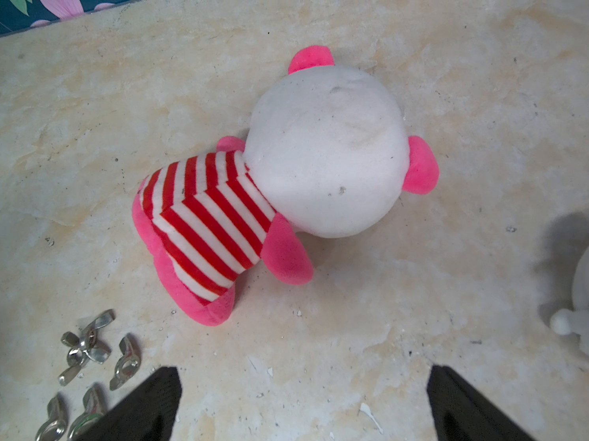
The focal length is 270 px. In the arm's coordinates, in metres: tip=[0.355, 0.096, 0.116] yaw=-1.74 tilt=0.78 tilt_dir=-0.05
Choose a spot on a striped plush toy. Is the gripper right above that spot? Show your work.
Striped plush toy: pixel (315, 163)
Spot straight below the gripper: (311, 352)
Error right in the picture: about 0.007 m
Error up in the picture: about 0.099 m
Picture right, in the arm's axes = (cos(yaw), sin(yaw)) = (cos(-1.74), sin(-1.74)) = (-0.168, -0.986)
Picture up, in the arm's axes = (-sin(yaw), cos(yaw)) = (0.986, -0.168)
Move = error right * picture right + error up * picture up = 0.007 * (-0.168, -0.986) + 0.099 * (0.986, -0.168) = (0.096, -0.024) m
New position = tip + move = (0.355, 0.096) + (0.096, -0.024) = (0.451, 0.072) m
Distance to move = sqrt(0.096^2 + (-0.024)^2) = 0.099 m
Lined up (within 0.02 m)? 0.099 >= 0.02, so no
